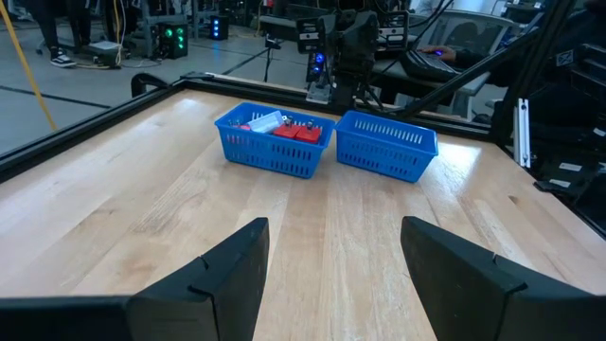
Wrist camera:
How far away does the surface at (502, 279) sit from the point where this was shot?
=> approx. 6.2 centimeters
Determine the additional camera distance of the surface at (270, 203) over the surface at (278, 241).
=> approx. 5.5 centimeters
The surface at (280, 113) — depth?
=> approx. 46.1 centimeters
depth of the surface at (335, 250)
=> approx. 31.1 centimeters
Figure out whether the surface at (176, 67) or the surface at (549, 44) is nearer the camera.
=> the surface at (549, 44)
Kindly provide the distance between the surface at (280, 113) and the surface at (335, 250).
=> approx. 23.6 centimeters
